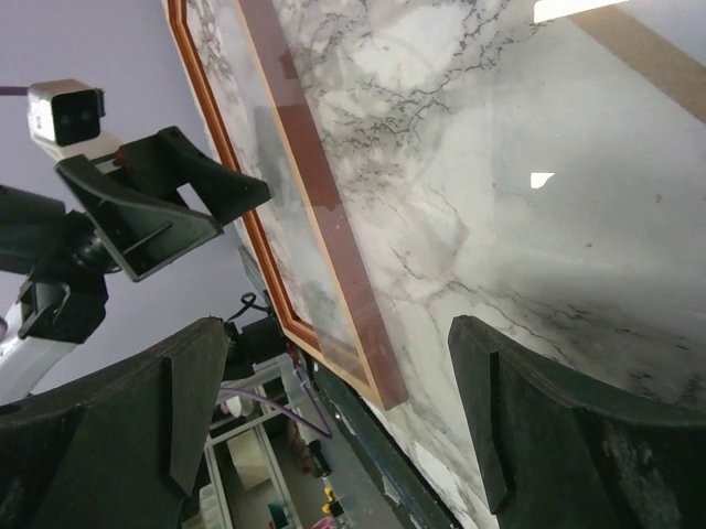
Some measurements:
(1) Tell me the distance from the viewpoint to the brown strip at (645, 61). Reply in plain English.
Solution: The depth is 8.8 cm.
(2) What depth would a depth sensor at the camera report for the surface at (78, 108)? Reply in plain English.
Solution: 33.7 cm.
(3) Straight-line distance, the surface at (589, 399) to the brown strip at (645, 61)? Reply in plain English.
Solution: Around 6.9 cm, point to point.
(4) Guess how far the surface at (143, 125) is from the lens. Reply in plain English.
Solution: I'd estimate 74.3 cm.
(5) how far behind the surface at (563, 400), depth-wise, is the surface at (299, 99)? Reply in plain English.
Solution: The surface at (299, 99) is 18.8 cm farther back.
